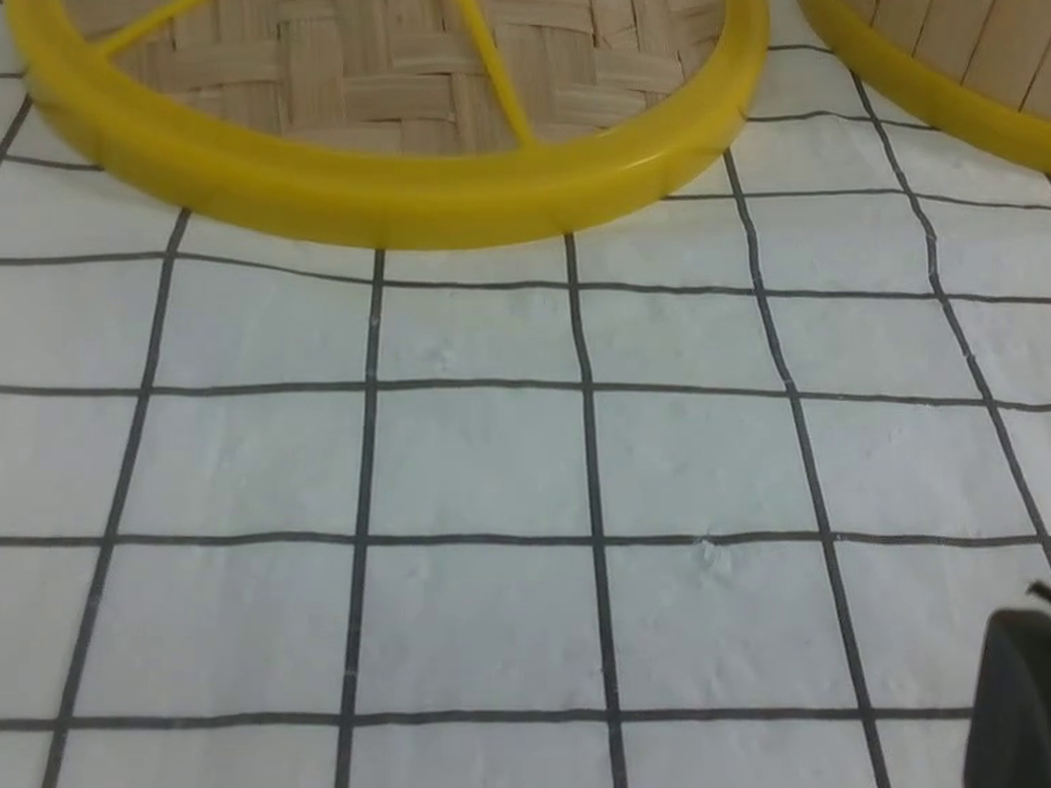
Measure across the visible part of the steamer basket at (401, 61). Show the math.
Physical size ≈ 20.5 cm
Edges: (26, 60), (761, 60)
Size in the image = 761 − 26 = 735 px
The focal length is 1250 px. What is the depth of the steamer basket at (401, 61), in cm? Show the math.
Depth = focal length × physical size / size in the image = 1250 × 20.5 / 735 = 34.9 cm
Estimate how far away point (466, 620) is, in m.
0.240
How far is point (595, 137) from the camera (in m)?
0.333
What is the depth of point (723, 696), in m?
0.235
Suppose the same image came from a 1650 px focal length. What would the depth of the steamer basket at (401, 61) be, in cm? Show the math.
Depth = focal length × physical size / size in the image = 1650 × 20.5 / 735 = 46.0 cm
